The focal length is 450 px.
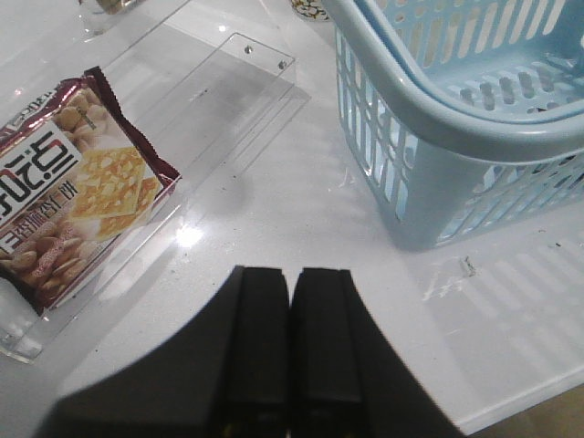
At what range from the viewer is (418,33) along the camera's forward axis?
1.317 feet

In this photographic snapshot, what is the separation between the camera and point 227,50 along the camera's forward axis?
508 millimetres

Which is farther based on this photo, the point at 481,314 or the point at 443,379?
the point at 481,314

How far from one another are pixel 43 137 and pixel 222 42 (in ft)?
0.911

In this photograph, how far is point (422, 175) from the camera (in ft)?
0.907

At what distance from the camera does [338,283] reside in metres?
0.108

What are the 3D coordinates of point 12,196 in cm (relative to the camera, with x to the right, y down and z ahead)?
(-17.7, -0.1, 28.4)

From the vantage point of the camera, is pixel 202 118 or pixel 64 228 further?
pixel 202 118

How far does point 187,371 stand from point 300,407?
0.74 inches

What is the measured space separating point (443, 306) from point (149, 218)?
0.813ft

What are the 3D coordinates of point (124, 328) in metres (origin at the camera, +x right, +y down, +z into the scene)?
(-0.128, 0.099, 0.344)

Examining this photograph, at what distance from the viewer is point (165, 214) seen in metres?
0.394

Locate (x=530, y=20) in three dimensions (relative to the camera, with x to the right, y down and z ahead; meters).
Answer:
(0.230, -0.172, 0.435)

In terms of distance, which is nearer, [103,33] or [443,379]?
[443,379]

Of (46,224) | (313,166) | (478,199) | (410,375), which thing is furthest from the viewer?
(313,166)

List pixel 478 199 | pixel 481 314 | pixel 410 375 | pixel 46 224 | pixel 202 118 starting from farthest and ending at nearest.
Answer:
pixel 202 118 → pixel 481 314 → pixel 46 224 → pixel 478 199 → pixel 410 375

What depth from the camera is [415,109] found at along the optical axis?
0.684 feet

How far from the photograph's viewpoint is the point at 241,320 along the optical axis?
91 millimetres

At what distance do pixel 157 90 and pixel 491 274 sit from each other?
36.9 cm

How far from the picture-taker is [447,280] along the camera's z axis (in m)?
0.352

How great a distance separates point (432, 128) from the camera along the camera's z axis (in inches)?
8.13

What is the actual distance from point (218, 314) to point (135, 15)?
1.118 ft

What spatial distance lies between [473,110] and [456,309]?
0.623ft
